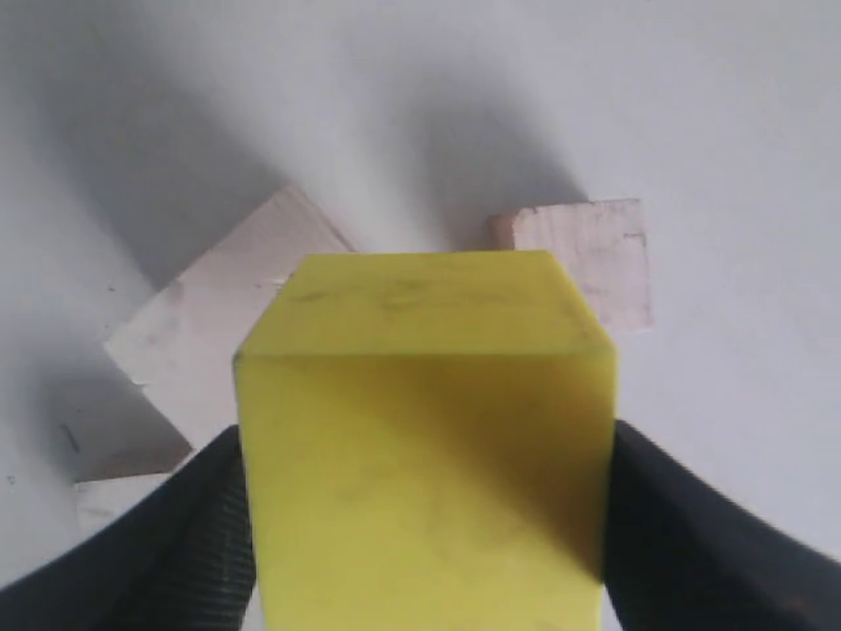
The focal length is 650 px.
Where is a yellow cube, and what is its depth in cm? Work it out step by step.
Location: (427, 395)
Edge pixels: (243, 441), (611, 441)
Span in the image = 611 - 243 = 368 px
Physical span ≈ 5.3 cm
Depth = focal length × physical span / span in the image = 650 × 5.3 / 368 = 9.4 cm
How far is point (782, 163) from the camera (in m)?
0.297
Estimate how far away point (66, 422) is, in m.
0.288
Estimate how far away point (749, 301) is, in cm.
29.8
